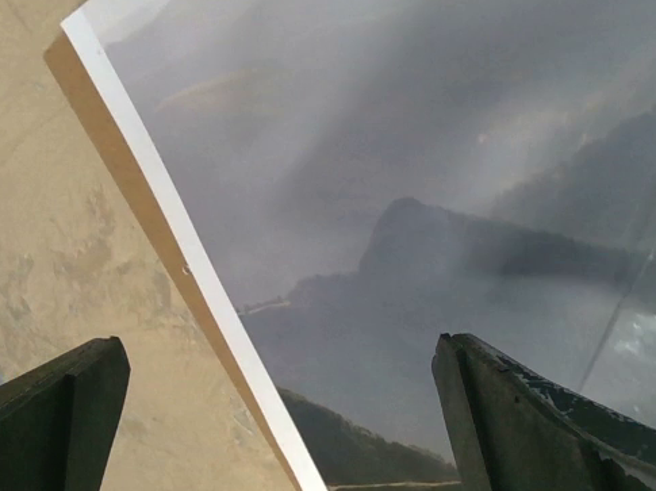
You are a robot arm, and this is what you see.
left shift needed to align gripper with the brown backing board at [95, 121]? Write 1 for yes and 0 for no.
1
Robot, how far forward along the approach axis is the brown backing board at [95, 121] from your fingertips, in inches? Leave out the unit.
4
